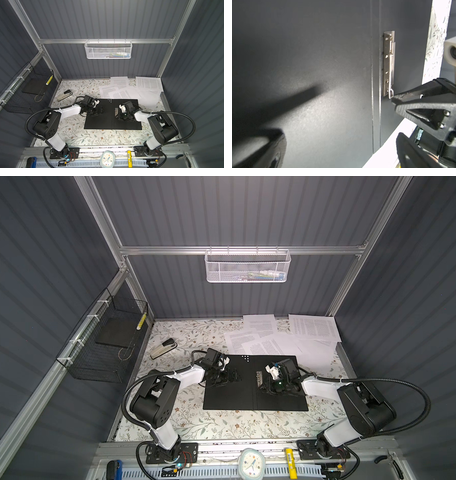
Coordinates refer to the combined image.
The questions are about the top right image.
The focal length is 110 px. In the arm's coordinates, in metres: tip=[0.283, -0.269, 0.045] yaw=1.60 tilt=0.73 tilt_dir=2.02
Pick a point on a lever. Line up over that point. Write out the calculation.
Lever: pixel (390, 94)
Going straight down, the gripper lands at: (321, 123)
Error right in the image ≈ 0.138 m
Error up in the image ≈ -0.001 m
Image right, in the arm's axes = (cos(yaw), sin(yaw)) = (cos(1.60), sin(1.60)) = (-0.029, 1.000)
Image up, in the arm's axes = (-sin(yaw), cos(yaw)) = (-1.000, -0.029)
Move = error right × image right + error up × image up = 0.138 × (-0.029, 1.000) + (-0.001) × (-1.000, -0.029) = (-0.003, 0.138) m
New position = tip + move = (0.283, -0.269) + (-0.003, 0.138) = (0.280, -0.131) m
Length of the move = √((-0.003)² + 0.138²) = 0.138 m
Lined up before moving (within 0.02 m)? 0.138 ≥ 0.02, so no
